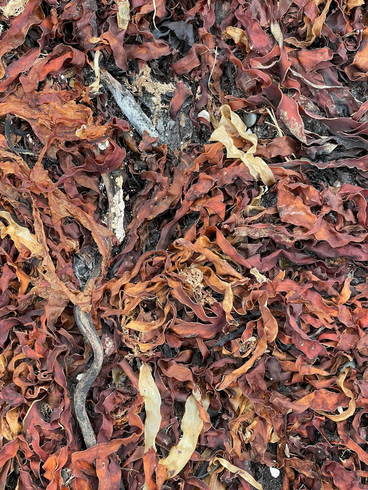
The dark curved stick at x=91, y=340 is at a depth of sixty-one centimetres.
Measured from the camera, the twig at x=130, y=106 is sixty-five centimetres away.
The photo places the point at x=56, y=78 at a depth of sixty-three centimetres.
